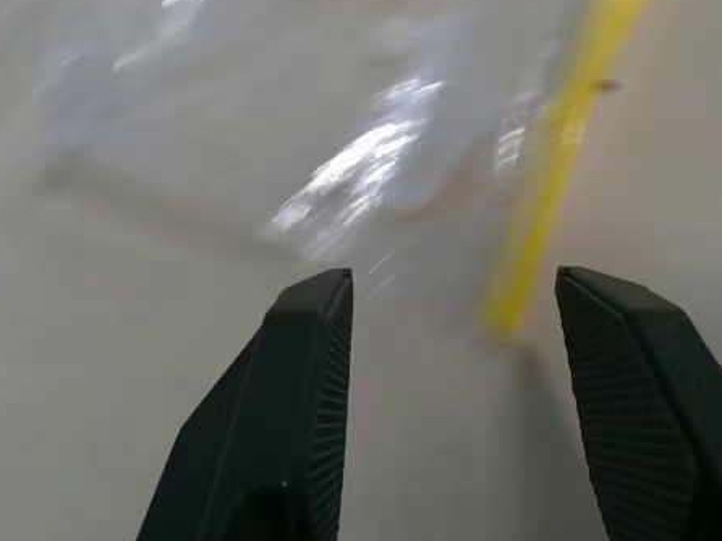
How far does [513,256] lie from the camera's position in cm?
12.0

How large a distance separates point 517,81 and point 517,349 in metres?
0.064

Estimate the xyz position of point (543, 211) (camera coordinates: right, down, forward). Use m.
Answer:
(0.035, -0.011, 0.123)

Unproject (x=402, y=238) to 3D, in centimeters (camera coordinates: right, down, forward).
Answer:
(0.8, -0.6, 13.0)

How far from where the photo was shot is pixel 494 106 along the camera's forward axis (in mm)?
139

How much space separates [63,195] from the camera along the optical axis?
16.6cm

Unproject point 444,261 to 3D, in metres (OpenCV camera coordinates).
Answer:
(0.016, -0.002, 0.124)

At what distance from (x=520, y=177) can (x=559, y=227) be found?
0.047 ft

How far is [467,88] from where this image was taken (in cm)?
14.4

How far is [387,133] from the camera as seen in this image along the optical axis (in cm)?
14.5

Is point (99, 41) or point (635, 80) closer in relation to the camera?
point (635, 80)

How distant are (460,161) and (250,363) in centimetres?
7.8

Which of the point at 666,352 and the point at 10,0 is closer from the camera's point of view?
the point at 666,352

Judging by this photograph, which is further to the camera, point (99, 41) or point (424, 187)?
point (99, 41)

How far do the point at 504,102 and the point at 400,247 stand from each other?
4.1 centimetres

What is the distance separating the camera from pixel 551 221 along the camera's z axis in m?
0.121

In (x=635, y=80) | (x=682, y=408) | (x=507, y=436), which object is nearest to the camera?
(x=682, y=408)

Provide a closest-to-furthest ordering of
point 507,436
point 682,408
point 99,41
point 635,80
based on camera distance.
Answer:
point 682,408 < point 507,436 < point 635,80 < point 99,41

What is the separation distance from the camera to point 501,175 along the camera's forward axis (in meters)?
0.130

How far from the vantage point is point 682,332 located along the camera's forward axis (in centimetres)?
7.1

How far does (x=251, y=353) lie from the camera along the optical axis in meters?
0.074

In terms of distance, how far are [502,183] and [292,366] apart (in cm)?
7.4

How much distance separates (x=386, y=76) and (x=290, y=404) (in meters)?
0.108
